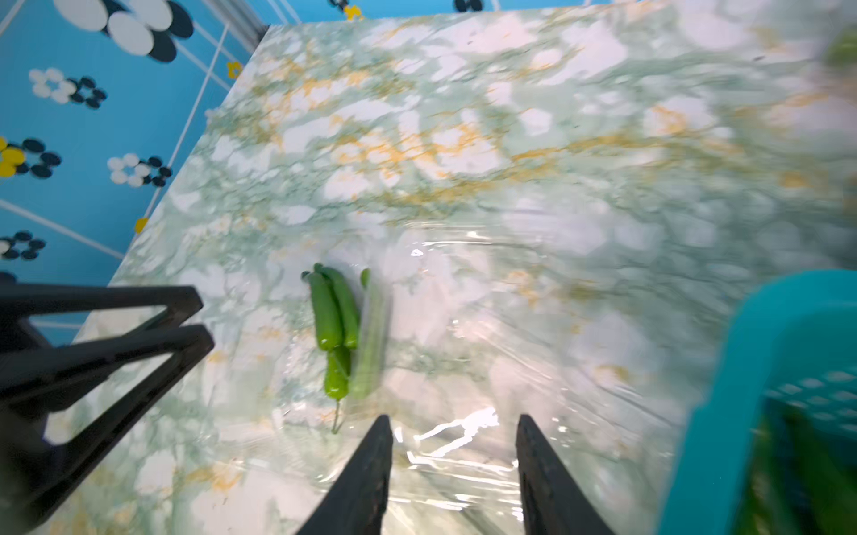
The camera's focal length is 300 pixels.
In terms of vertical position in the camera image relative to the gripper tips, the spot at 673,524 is further down.
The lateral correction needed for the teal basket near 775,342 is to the right.
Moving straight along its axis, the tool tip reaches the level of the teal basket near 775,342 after 1 in.
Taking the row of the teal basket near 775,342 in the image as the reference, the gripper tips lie below it.
